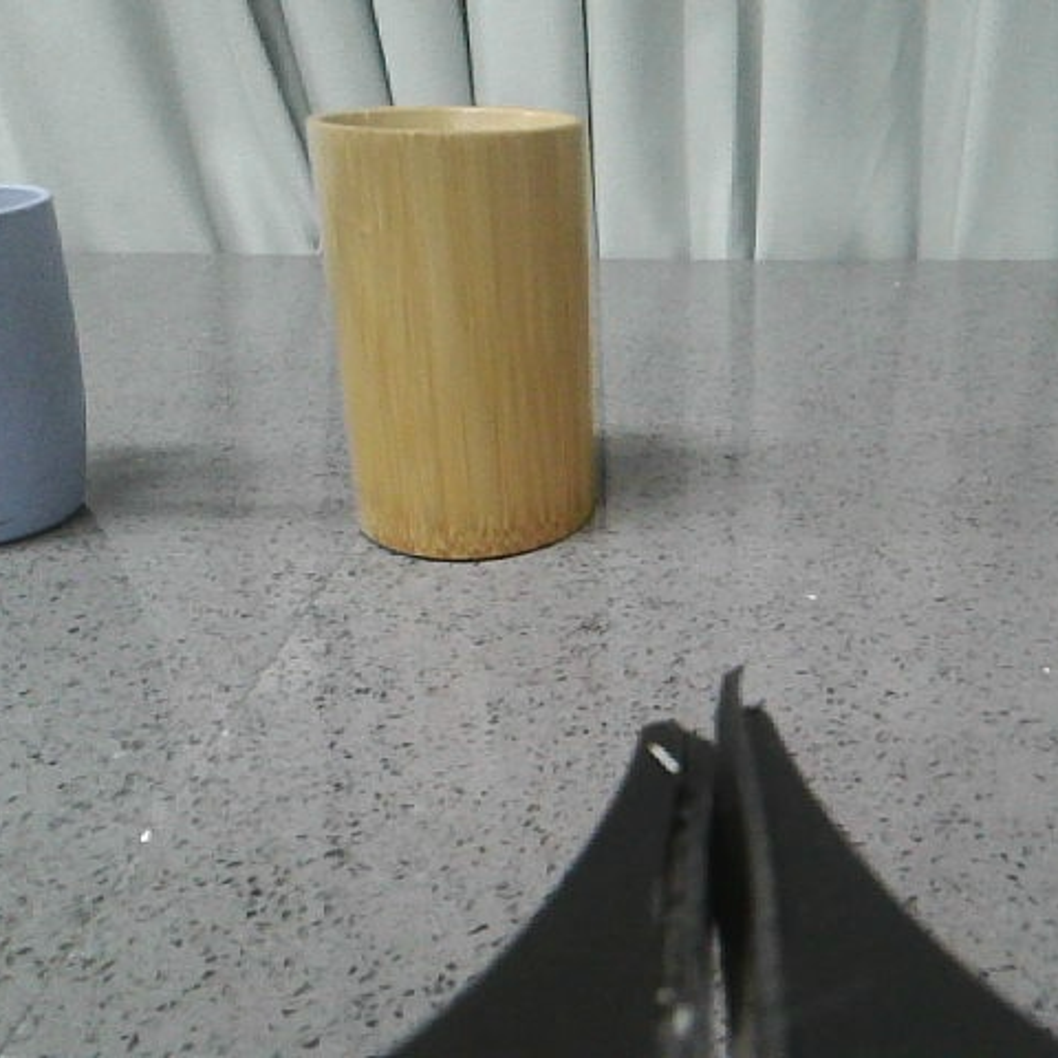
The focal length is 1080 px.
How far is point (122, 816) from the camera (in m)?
0.239
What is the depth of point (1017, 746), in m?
0.260
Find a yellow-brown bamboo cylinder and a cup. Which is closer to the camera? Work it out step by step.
Yellow-brown bamboo cylinder: at (455, 208), depth ≈ 30.1 cm
Cup: at (38, 384), depth ≈ 34.6 cm
Depths: 30.1 < 34.6
Closer: yellow-brown bamboo cylinder
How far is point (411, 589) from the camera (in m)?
0.329
